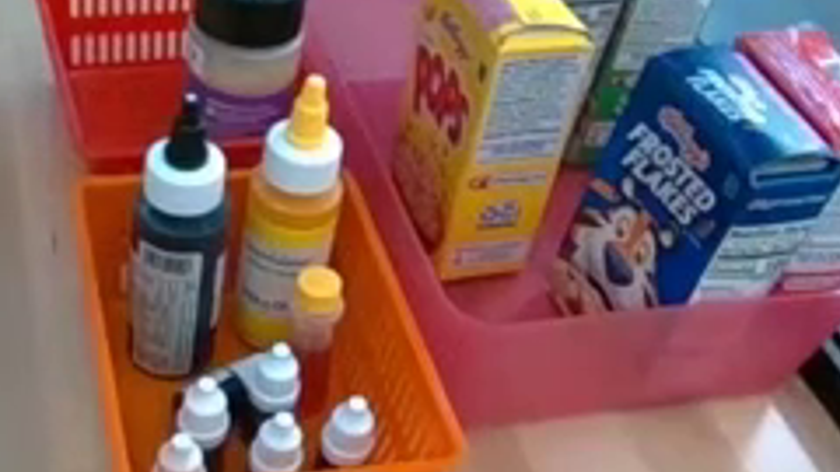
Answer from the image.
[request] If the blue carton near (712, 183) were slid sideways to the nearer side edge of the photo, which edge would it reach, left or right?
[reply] Right.
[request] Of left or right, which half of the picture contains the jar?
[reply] Left.
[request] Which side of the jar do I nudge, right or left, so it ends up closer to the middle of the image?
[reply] Left.
